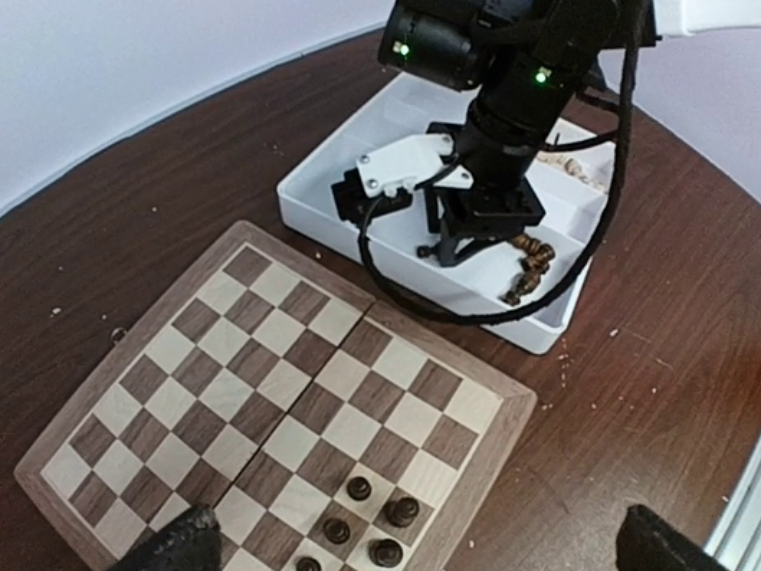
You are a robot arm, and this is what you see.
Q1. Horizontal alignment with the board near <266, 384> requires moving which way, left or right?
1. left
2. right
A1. 1.

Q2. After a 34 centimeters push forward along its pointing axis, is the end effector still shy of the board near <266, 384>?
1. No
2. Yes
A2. 1.

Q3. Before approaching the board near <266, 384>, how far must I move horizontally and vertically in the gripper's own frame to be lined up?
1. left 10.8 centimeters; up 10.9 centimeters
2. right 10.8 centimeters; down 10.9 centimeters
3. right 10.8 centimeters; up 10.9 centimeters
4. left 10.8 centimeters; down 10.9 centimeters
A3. 4.

